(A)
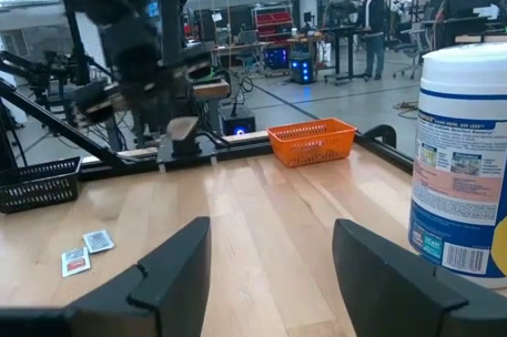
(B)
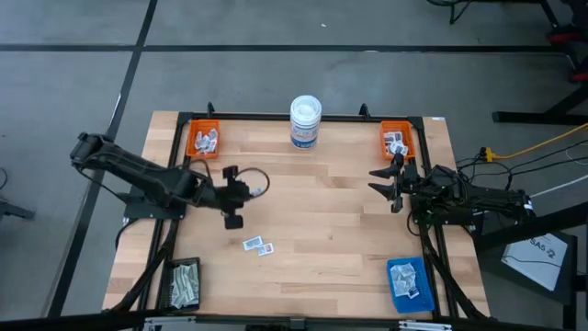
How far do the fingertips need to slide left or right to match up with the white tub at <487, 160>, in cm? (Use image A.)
right: 19.1
